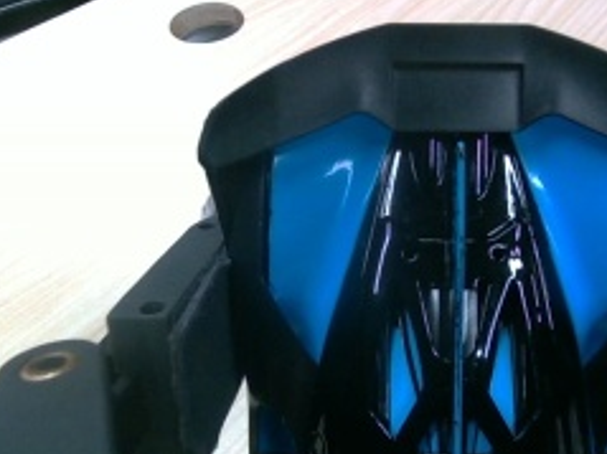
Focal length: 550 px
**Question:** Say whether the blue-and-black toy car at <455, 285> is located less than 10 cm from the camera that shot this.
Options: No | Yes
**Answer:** Yes

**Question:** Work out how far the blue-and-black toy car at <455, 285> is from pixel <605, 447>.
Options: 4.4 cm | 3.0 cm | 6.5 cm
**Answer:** 3.0 cm

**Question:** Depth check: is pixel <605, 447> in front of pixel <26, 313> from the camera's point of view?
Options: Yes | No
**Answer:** Yes

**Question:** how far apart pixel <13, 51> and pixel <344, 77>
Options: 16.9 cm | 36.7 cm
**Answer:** 36.7 cm

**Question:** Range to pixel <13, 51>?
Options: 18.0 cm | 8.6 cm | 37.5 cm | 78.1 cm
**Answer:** 37.5 cm

